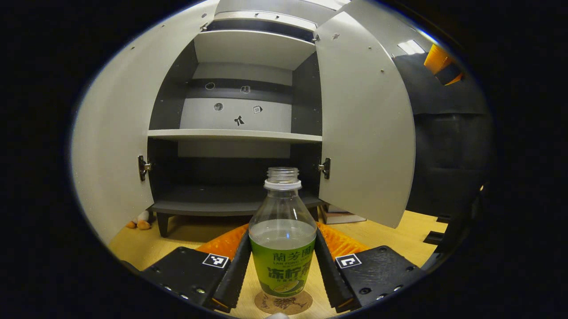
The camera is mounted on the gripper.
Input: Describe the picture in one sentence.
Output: A fisheye view shows a gripper's black and orange jaws around an uncapped plastic bottle with a green label, in front of an open cabinet with pale doors and a dark interior.
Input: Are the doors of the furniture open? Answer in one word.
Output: Yes
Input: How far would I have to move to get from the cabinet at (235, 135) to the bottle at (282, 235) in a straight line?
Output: The distance from the cabinet at (235, 135) to the bottle at (282, 235) is 9.8 inches.
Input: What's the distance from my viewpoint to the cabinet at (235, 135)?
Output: The scene depth at the cabinet at (235, 135) is 11.2 inches.
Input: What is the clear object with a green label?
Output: A plastic bottle
